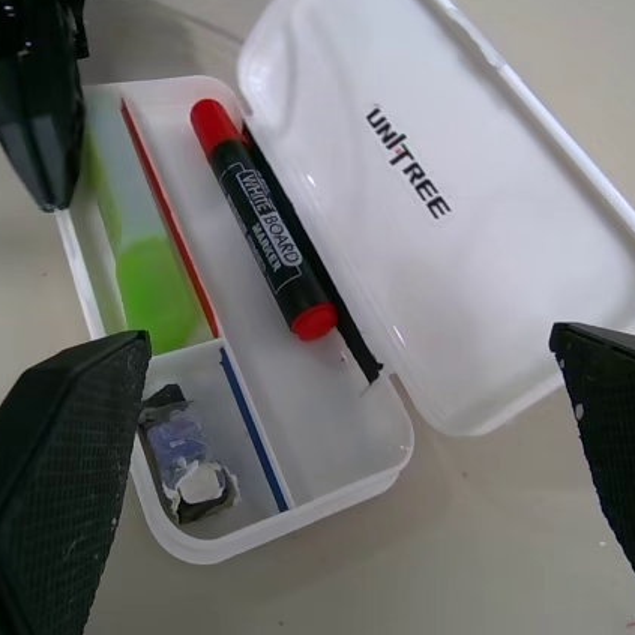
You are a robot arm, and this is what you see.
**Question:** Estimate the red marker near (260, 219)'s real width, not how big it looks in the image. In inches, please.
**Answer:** roughly 0.6in

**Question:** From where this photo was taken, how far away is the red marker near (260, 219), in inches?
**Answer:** roughly 8.9in

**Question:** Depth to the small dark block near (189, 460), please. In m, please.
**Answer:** roughly 0.177m

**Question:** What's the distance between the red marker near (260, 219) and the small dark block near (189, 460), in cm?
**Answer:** roughly 9.4cm

